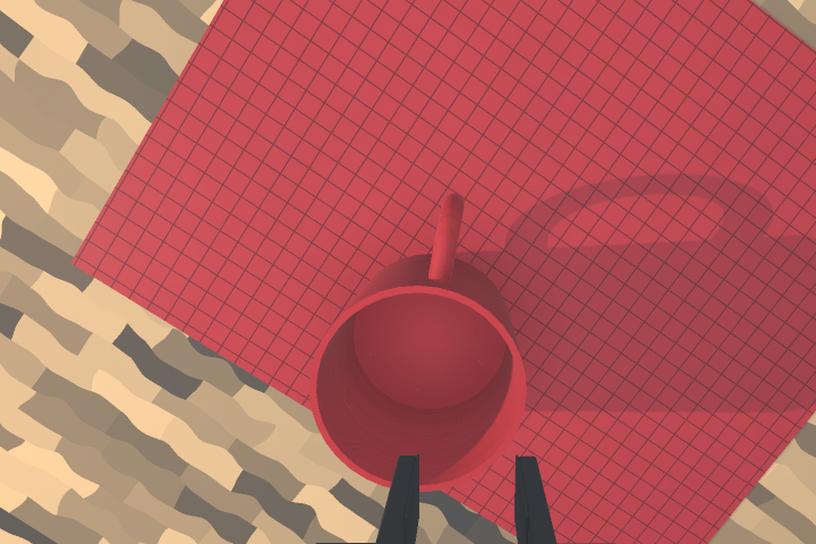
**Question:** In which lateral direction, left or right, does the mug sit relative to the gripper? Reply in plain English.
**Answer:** It's left for the mug.

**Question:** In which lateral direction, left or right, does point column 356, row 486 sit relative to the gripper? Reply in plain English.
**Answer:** It's left for point column 356, row 486.

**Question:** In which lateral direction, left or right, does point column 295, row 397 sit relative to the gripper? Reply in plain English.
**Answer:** It's left for point column 295, row 397.

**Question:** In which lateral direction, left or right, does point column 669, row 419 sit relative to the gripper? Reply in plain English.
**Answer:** It's right for point column 669, row 419.

